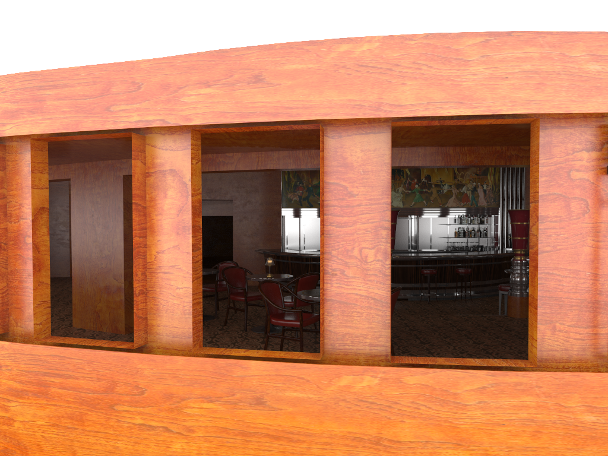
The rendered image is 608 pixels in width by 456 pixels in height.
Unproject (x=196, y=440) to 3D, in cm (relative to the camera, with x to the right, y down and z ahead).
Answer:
(-69, 131, 335)

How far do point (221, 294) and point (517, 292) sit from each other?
7596 millimetres

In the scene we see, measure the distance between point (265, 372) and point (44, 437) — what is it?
1.74 meters

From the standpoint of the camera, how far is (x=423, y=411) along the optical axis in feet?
10.1

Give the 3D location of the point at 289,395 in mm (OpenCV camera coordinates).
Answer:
(-89, 979, 3212)

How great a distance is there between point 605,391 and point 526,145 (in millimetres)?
3178

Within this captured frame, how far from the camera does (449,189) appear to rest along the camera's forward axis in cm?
1512

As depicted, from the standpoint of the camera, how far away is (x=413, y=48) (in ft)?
9.96

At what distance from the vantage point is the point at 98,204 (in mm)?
6954

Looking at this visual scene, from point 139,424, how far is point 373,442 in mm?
1529

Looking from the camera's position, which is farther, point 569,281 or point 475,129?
point 475,129

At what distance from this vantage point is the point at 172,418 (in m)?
3.39

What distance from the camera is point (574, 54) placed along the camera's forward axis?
2941mm

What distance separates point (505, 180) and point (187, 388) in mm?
13493

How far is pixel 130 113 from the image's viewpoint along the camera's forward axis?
11.2 feet

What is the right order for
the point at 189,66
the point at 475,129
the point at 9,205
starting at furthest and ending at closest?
the point at 475,129 > the point at 9,205 > the point at 189,66

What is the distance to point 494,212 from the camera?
1509 centimetres

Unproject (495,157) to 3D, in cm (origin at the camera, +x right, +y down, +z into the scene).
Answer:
(204, -83, 560)

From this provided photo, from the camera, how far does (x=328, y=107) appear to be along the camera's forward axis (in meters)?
3.11

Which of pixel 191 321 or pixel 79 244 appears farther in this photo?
pixel 79 244

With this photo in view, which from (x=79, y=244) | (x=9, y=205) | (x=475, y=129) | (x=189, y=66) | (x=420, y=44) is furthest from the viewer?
(x=79, y=244)

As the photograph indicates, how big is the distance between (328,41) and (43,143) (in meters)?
3.34

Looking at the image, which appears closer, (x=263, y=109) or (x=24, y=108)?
(x=263, y=109)
